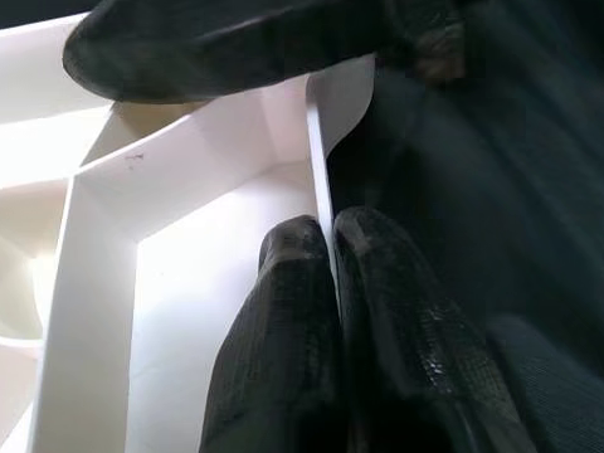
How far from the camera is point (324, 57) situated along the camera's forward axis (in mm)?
100

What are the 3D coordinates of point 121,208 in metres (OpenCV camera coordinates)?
(-0.055, -0.006, 0.155)

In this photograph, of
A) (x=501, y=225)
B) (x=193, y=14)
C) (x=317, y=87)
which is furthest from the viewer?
(x=501, y=225)

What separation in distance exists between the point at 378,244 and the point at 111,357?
0.316 feet

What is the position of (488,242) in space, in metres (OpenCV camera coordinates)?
(0.062, 0.005, 0.173)

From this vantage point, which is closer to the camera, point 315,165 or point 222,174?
point 315,165

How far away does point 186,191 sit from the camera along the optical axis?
16.1 centimetres

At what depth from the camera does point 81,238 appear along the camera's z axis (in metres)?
0.138

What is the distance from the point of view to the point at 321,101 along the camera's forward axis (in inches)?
5.48

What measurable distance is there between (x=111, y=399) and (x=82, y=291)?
0.030m

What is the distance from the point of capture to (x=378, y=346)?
63mm

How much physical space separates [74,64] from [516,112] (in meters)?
0.153

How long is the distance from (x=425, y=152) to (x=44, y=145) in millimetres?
139

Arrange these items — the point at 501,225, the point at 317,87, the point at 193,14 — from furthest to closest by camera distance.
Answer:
1. the point at 501,225
2. the point at 317,87
3. the point at 193,14

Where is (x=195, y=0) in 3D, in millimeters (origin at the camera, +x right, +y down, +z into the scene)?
(-21, -44, 97)

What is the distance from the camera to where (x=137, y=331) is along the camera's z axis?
154 millimetres

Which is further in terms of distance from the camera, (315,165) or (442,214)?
(442,214)

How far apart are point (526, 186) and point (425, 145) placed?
0.038 meters

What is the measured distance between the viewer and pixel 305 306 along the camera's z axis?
0.221 ft

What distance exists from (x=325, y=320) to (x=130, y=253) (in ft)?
0.363

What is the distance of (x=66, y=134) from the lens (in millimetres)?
182

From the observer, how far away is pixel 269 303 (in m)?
0.068
